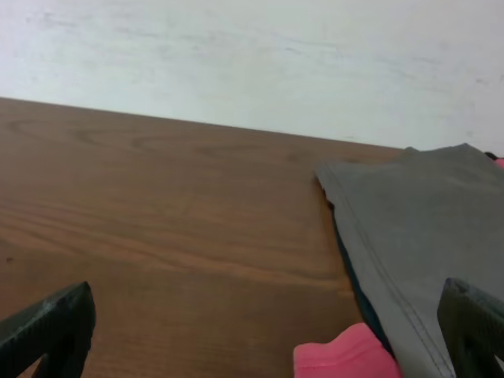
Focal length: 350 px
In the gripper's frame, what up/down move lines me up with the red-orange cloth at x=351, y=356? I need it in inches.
5.5 in down.
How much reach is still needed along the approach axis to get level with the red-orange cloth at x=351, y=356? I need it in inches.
Approximately 3.9 in.
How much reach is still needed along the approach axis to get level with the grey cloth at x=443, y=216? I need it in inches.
Approximately 10.2 in.
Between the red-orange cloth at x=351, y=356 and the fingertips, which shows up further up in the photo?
The fingertips.
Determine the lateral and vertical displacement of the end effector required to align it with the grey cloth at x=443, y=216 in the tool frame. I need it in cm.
19.3 cm to the right, then 12.0 cm down.
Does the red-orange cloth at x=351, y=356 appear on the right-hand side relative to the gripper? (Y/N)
Y.
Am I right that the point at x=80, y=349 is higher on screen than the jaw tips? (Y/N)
N.
